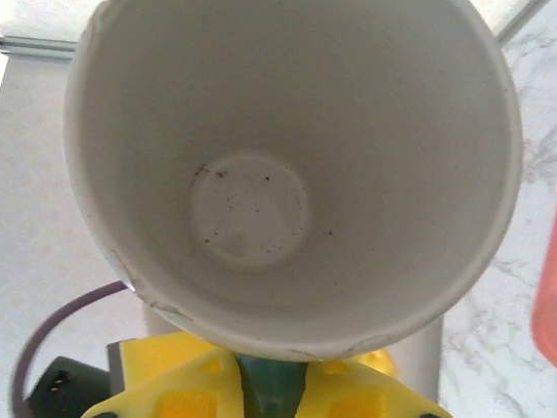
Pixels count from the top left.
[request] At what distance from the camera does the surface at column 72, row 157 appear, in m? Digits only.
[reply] 0.061
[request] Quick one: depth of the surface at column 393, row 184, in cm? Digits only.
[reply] 9.9
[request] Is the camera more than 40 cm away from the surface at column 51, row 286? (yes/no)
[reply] Yes.
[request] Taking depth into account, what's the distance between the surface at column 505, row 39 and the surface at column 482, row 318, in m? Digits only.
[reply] 0.420
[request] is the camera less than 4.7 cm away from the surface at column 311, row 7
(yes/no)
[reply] No.
